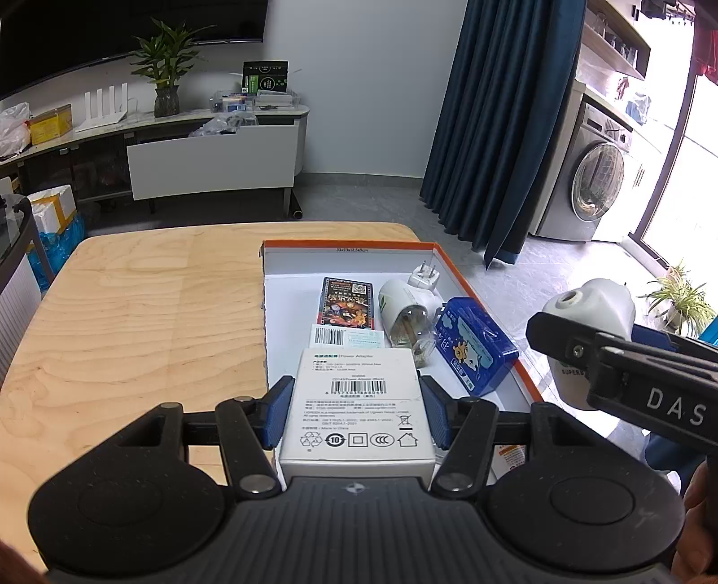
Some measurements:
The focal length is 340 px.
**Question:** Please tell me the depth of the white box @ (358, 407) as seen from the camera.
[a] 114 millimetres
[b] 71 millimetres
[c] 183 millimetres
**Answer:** a

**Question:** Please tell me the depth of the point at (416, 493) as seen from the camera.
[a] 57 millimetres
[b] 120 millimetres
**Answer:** a

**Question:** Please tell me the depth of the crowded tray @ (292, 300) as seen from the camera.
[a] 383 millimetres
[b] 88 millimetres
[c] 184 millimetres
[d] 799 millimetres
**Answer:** a

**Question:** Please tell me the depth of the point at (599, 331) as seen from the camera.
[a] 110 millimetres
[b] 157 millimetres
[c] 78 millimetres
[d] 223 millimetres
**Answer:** a

